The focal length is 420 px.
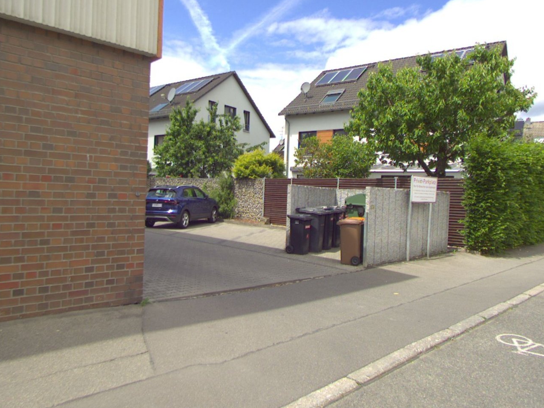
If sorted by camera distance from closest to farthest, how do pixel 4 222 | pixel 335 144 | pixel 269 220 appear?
pixel 4 222 → pixel 269 220 → pixel 335 144

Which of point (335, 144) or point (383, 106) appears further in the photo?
point (335, 144)

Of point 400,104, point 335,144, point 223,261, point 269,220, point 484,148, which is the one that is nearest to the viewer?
point 223,261

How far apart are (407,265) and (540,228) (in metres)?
8.18

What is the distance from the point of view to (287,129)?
97.8 ft

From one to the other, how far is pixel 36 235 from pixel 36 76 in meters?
1.62

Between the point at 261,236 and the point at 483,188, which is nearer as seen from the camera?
the point at 483,188

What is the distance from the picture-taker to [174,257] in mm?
8655

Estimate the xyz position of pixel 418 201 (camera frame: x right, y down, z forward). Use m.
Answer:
(3.43, -0.06, 10.44)

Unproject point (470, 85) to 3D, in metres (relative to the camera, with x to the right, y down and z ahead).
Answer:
(5.23, -3.04, 11.75)

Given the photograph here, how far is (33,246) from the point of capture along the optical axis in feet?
13.9

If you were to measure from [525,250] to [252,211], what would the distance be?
380 inches

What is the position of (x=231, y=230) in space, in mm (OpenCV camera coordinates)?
(-1445, 892, 14724)

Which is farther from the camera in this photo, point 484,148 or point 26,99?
point 484,148

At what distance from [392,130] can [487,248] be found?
4.23 meters

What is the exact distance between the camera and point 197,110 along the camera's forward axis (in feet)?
83.8

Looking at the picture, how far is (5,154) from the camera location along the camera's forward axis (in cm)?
403

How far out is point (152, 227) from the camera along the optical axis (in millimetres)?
15345

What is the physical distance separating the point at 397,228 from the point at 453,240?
11.4 ft

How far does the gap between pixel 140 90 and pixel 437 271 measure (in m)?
6.66

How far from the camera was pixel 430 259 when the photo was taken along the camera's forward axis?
10.1 meters

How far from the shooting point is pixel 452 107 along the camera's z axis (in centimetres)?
1267

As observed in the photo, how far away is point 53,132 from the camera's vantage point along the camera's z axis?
433 cm
